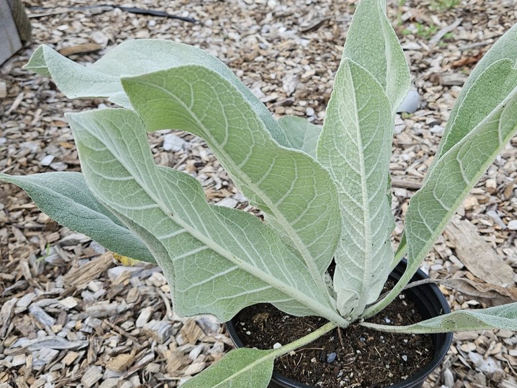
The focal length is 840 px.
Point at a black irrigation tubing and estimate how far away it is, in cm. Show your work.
Location: (109, 5)
Edge pixels: (28, 9), (196, 18)
Size in pixels = sqrt((196 - 28)**2 + (18 - 9)**2) = 168 px
Physical size ~ 31.7 cm
Depth = focal length * physical size / size in pixels = 840 * 31.7 / 168 = 158.5 cm
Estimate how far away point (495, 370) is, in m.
0.881
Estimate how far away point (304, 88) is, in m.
1.335
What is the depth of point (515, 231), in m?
1.055
